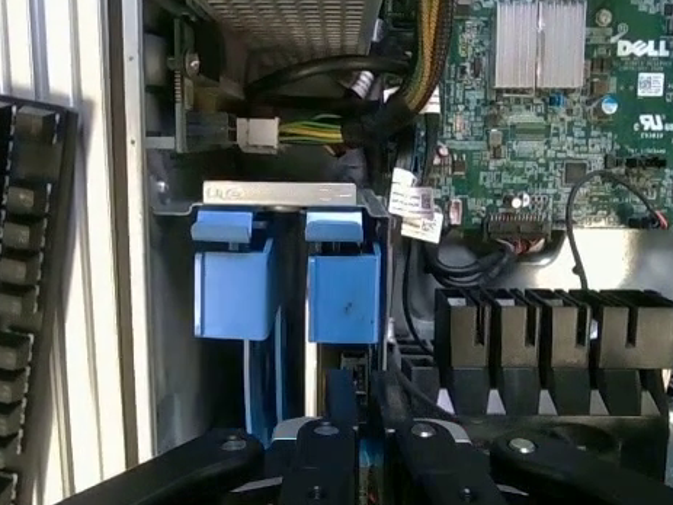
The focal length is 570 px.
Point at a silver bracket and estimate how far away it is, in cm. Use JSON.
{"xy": [276, 195], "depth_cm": 16.6}
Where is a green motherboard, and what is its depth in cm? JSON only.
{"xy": [612, 47], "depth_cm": 29.0}
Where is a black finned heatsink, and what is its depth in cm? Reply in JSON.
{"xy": [560, 338], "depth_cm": 23.2}
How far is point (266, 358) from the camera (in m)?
0.21
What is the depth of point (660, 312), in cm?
22.9
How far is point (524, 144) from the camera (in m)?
0.30
